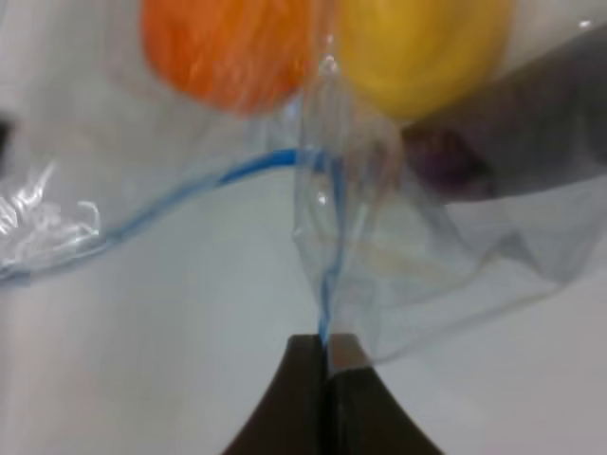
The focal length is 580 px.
1. Which one is less deep in the scene, the spot at [470, 437] or the spot at [252, 388]?
The spot at [470, 437].
2. Which one is less deep in the scene, the spot at [397, 423] or the spot at [556, 292]?
The spot at [397, 423].
3. Which one is less deep in the scene, the spot at [482, 431] or the spot at [297, 355]?
The spot at [297, 355].
